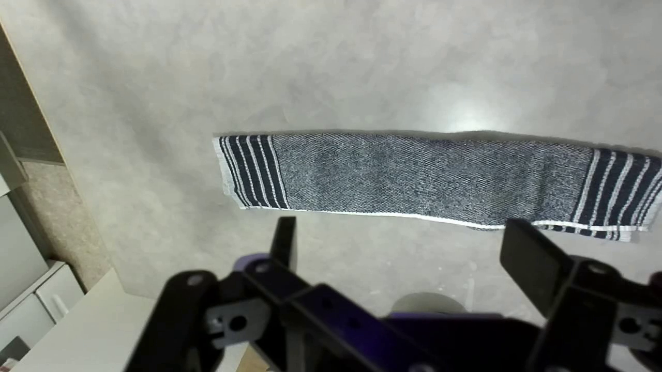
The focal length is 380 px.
camera range to the towel at [414, 176]: 58.5 cm.
closest between the surface at [354, 226] and the surface at [429, 82]: The surface at [429, 82].
the surface at [307, 128] distance to camera: 61.0 cm.
sensor-to-surface at [224, 153] distance: 65.7 cm.
the surface at [13, 337] depth from viewpoint: 217.7 cm.
range to the surface at [137, 173]: 75.7 cm.
